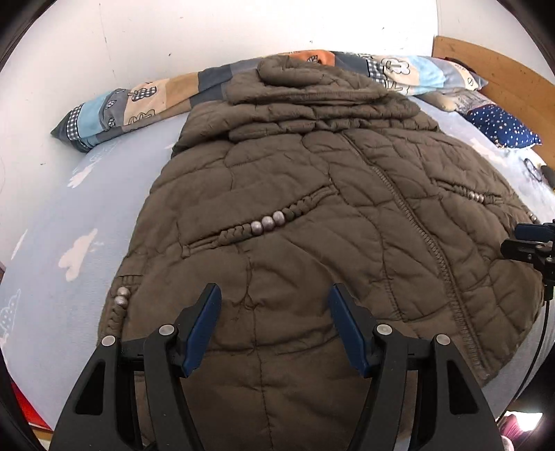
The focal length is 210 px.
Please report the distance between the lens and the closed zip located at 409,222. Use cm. about 14.5 cm
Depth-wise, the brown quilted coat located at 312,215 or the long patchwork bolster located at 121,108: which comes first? the brown quilted coat
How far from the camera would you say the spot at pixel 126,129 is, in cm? about 53.2 cm
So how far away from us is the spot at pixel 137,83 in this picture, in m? about 0.740 m
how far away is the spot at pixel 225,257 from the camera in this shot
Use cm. about 14.3 cm
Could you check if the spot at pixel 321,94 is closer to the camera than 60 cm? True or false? true
